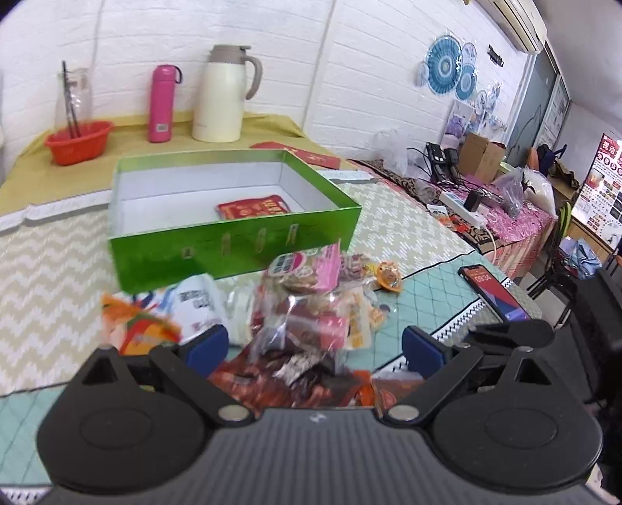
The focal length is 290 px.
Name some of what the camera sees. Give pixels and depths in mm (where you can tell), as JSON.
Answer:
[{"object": "red bowl", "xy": [77, 142]}, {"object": "white jug", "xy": [223, 93], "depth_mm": 592}, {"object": "pink bottle", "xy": [163, 102], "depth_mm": 548}, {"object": "green box", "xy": [233, 248], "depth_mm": 275}, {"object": "phone", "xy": [492, 291], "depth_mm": 387}]

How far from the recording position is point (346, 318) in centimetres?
23.1

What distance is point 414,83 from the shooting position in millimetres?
1034

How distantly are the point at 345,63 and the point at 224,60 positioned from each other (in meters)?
0.460

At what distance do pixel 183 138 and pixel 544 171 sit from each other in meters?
2.943

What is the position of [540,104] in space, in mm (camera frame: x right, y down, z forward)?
(2094, -1466, 1863)

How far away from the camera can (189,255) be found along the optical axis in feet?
0.821

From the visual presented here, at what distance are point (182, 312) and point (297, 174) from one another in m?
0.307

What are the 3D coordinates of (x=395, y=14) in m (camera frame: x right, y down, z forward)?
(0.279, -0.909, 0.768)

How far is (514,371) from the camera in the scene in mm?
67

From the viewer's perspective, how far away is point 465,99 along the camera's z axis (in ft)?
4.198

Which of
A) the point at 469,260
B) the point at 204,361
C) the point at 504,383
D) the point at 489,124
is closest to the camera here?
the point at 504,383

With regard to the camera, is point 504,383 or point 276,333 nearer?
point 504,383

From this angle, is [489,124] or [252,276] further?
[489,124]

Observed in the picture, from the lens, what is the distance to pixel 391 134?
1114mm

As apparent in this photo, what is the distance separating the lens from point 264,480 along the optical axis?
0.126 feet

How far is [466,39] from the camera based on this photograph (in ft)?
3.288

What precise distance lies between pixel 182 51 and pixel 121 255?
0.655 m
